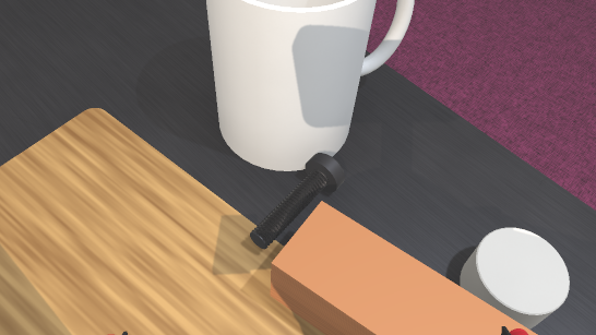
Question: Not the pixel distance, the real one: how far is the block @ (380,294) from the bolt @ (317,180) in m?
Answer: 0.080 m.

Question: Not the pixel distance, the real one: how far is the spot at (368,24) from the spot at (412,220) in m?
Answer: 0.113 m.

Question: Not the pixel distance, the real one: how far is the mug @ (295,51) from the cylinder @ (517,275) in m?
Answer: 0.150 m.

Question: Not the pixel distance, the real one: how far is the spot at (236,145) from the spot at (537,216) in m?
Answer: 0.181 m.

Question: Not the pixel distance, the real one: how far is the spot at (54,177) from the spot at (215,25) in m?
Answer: 0.132 m.

